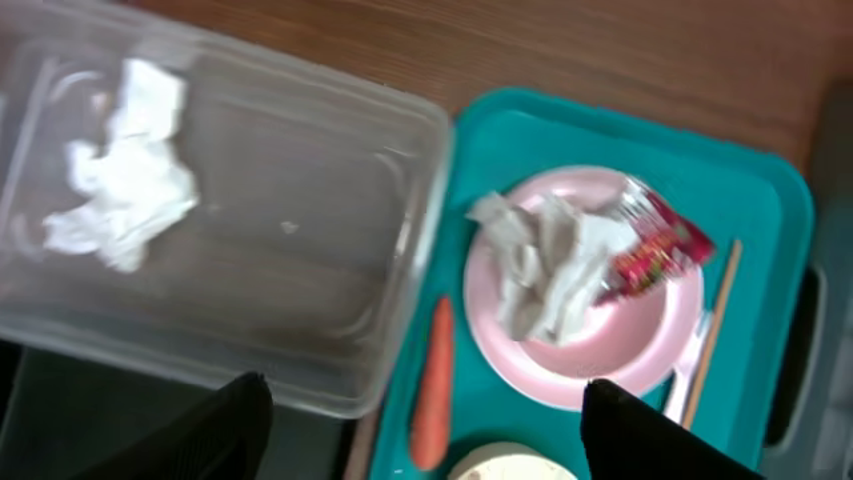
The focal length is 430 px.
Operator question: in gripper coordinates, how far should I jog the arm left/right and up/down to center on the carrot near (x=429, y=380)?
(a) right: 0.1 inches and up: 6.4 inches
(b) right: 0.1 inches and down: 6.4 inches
b
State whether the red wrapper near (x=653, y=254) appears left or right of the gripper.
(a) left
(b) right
b
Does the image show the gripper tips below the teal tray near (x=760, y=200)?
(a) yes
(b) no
a
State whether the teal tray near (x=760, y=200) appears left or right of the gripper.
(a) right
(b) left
a
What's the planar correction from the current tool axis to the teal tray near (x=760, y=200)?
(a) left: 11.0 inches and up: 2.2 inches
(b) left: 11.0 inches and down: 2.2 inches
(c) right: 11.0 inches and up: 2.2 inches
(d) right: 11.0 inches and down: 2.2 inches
d
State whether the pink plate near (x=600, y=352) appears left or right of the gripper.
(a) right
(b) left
a
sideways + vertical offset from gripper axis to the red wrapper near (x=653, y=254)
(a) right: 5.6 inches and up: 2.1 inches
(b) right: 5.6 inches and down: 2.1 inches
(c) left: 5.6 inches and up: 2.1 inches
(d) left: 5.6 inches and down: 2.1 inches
b
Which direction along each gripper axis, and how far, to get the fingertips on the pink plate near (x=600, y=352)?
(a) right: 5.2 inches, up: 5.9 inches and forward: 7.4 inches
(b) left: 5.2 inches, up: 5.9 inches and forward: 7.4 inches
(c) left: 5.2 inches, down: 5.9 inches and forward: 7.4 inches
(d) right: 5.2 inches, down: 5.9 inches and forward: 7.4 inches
d
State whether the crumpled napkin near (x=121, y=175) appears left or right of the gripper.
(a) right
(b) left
b
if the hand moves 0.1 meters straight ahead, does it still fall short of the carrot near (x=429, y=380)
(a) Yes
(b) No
a
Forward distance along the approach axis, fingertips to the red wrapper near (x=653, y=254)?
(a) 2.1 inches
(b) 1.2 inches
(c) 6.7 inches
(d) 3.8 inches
c
